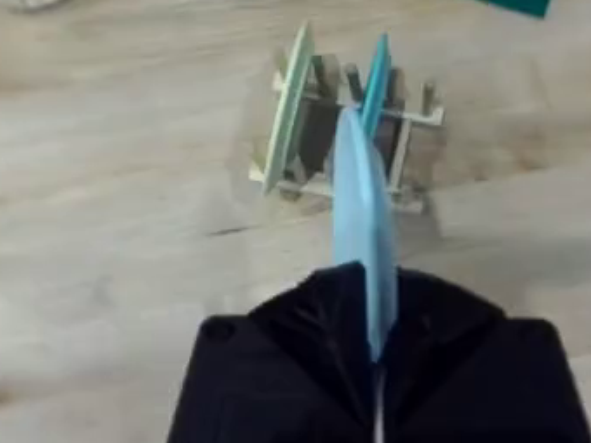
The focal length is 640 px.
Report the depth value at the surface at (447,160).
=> About 46.0 cm from the camera.
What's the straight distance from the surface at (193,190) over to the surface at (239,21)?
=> Around 13.5 cm, point to point.
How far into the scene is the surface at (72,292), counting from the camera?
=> It's about 48.4 cm away.
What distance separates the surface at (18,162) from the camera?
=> Approximately 50.6 cm.
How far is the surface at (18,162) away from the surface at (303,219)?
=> The distance is about 22.0 cm.
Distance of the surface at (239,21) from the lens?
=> It's about 50.0 cm away.
